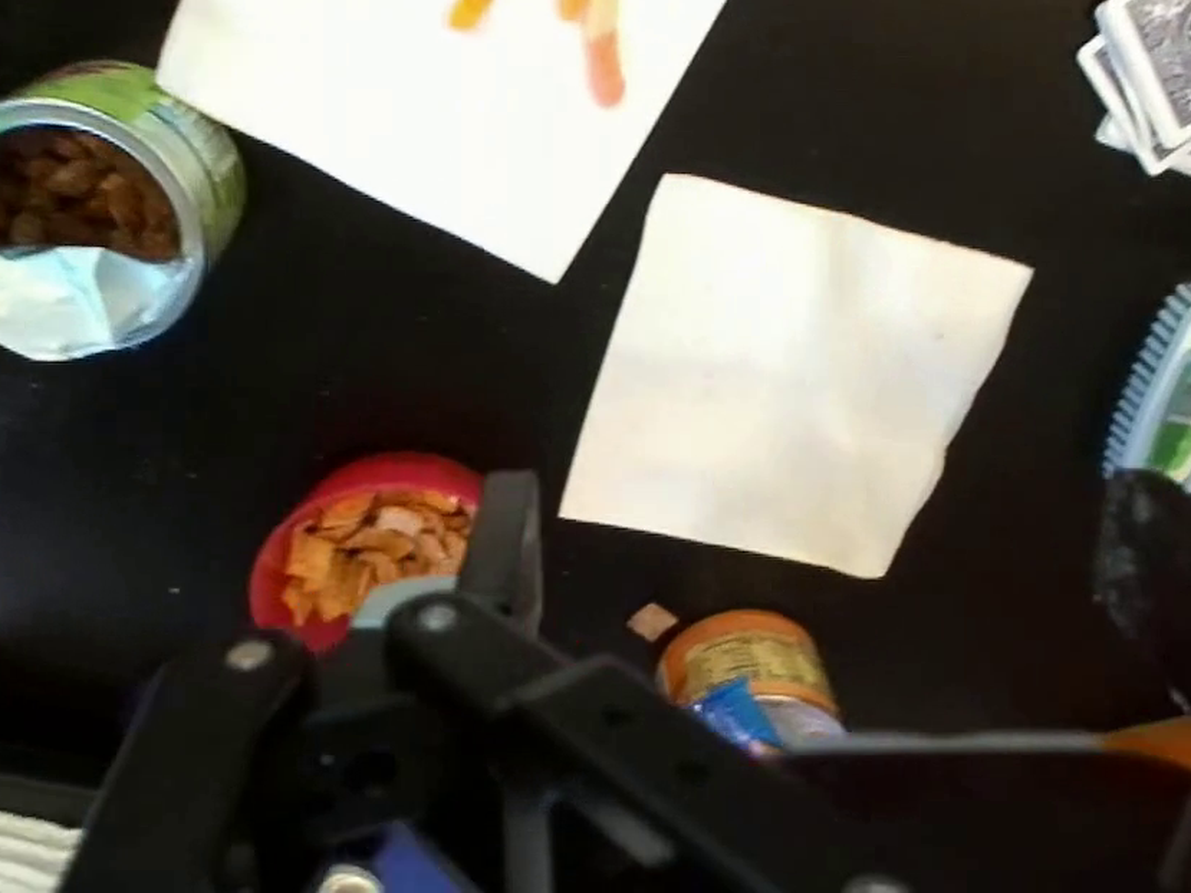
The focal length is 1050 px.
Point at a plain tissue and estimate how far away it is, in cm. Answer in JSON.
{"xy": [795, 376], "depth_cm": 46.4}
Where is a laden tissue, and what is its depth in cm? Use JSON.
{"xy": [463, 117], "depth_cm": 39.6}
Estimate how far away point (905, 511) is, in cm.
50.5
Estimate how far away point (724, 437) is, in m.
0.477
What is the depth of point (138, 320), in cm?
34.4
